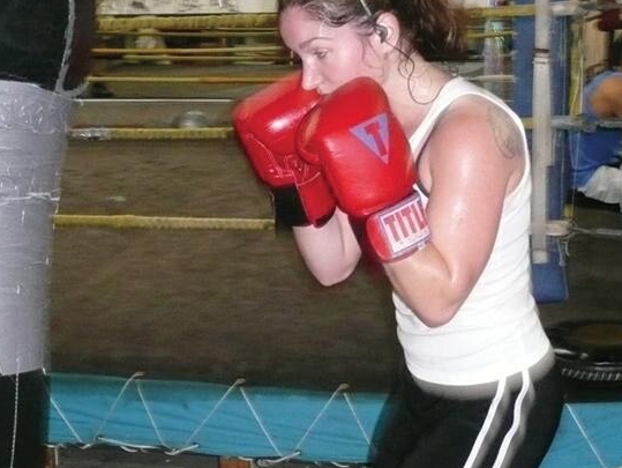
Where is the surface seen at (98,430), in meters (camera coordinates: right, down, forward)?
(-0.59, 0.55, 3.16)

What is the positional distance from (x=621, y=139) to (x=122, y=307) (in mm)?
2498

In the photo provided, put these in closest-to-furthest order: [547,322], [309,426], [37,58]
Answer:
[37,58] < [309,426] < [547,322]

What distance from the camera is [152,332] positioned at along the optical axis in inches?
148

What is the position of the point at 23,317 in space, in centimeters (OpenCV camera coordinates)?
(-39, 11, 152)

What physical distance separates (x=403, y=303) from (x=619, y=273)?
3036 mm

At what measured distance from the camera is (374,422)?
3.01 meters

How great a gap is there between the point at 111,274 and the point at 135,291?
30 centimetres

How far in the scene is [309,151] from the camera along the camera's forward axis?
1603 millimetres

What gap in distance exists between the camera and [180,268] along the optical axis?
14.9ft

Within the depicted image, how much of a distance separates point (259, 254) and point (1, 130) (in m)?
3.32

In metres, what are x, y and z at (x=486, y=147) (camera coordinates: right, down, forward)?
(0.24, -0.12, 1.57)

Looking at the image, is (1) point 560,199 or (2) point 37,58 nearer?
(2) point 37,58

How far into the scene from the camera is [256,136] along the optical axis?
6.09 feet

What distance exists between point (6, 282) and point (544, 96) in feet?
8.62

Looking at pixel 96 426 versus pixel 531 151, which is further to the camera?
pixel 531 151

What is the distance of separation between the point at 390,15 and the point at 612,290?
2.85 meters

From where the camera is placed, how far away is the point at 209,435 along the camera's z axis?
122 inches

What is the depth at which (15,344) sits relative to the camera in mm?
1500

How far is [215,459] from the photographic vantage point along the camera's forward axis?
331 centimetres

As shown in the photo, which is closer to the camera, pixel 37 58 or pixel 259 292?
pixel 37 58

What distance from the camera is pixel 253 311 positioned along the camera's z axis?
12.9 feet

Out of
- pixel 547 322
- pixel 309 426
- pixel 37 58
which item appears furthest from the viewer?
pixel 547 322
